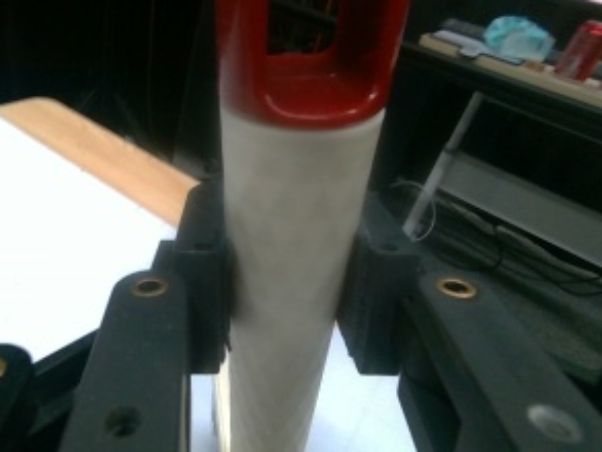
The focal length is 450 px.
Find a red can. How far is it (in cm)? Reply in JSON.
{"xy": [584, 46], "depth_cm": 87.6}
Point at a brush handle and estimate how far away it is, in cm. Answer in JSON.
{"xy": [301, 227], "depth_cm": 7.7}
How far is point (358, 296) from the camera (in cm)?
8.2
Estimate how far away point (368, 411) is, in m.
0.28
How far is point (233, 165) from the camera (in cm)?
7.6
